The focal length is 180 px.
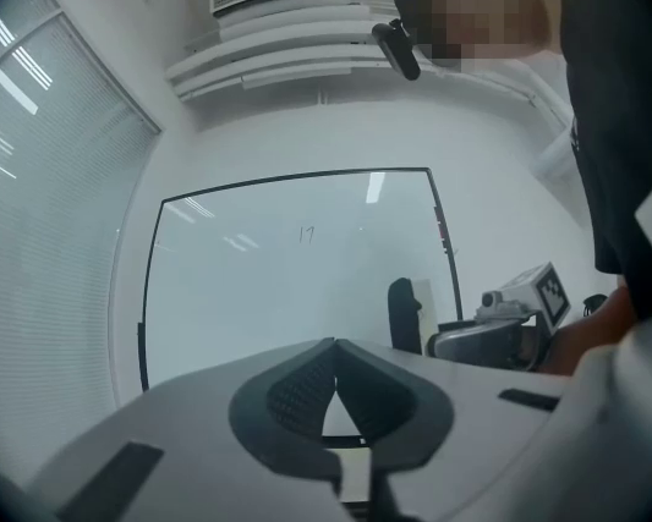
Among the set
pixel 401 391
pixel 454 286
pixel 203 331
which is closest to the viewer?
pixel 401 391

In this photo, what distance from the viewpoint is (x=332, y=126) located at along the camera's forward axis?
1.086 meters

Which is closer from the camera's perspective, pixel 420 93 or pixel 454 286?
pixel 454 286

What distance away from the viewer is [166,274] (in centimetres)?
64.3

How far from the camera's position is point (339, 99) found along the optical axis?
3.765 ft

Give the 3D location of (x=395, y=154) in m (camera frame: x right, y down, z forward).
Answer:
(0.427, -0.656, 0.986)

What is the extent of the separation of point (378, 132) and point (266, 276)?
114.8 centimetres

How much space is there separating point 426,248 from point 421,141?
3.039 feet

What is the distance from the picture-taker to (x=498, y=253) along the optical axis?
0.795m

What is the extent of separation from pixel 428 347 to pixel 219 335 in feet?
2.137

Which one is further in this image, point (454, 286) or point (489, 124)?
point (489, 124)

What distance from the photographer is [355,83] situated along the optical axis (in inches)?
46.35

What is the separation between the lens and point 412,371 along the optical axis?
6.6 cm

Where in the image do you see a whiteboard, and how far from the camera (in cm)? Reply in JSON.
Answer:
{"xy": [288, 291], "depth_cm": 57.6}

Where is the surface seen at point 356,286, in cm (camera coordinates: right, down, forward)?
(9.3, 7.9, 55.6)

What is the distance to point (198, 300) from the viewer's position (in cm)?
60.6

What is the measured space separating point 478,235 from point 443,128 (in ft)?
2.752

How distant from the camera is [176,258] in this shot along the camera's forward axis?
65.2cm
